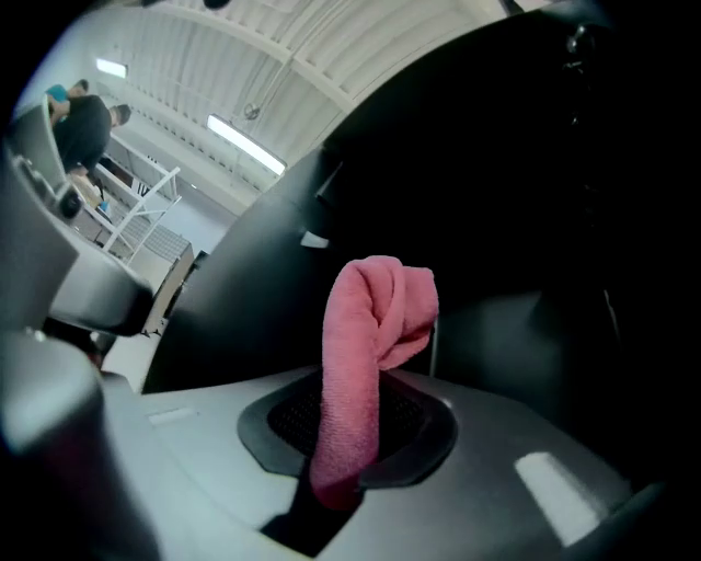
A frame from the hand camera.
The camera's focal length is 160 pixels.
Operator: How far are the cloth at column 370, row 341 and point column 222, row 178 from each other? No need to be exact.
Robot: 334 cm.
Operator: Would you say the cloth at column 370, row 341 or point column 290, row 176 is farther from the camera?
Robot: Point column 290, row 176.
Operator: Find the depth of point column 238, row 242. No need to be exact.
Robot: 10 cm.
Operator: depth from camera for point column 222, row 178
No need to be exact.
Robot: 202 cm.
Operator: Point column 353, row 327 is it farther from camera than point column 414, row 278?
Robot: No.
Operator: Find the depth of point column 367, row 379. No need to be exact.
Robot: 8 cm.
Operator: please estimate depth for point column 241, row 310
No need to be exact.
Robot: 10 cm.
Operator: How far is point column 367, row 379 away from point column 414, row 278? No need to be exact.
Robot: 7 cm.
